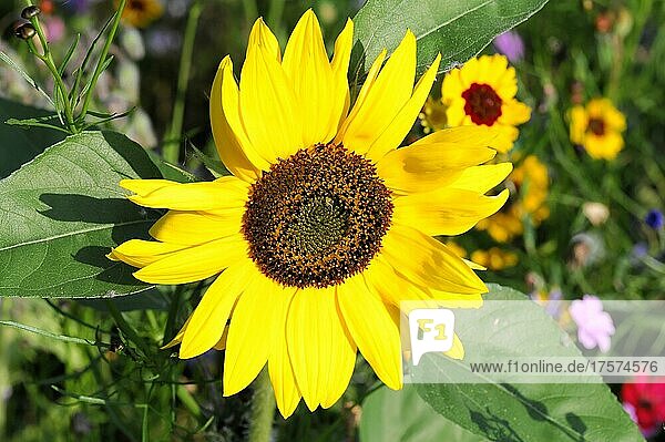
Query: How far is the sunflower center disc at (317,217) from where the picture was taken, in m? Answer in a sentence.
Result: The sunflower center disc at (317,217) appears at a camera distance of 0.515 m.
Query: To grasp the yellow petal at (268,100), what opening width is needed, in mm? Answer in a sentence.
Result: To fit around the yellow petal at (268,100), the fingers should spread 19 mm.
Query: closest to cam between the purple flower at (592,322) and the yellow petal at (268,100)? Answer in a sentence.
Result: Of the yellow petal at (268,100) and the purple flower at (592,322), the one nearer the lens is the yellow petal.
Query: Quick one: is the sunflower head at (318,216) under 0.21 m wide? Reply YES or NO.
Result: YES
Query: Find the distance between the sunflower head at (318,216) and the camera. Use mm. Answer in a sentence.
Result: The sunflower head at (318,216) is at a depth of 515 mm.
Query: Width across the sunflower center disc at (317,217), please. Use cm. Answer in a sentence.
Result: The sunflower center disc at (317,217) is approximately 5.7 cm in width.
